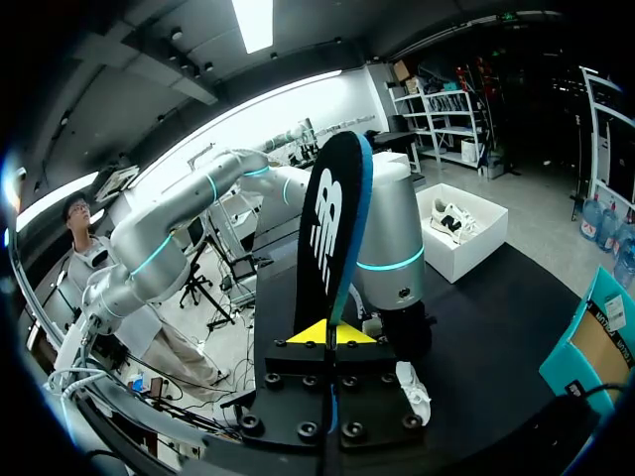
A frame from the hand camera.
Checking: how far is point x=276, y=88 from my camera right now? I need it in m.
Answer: about 3.40 m
the depth at point x=319, y=105? I need it in m.
Answer: about 3.85 m
Checking: how far is point x=319, y=105 from point x=286, y=250? I need it in m.
Answer: about 4.01 m
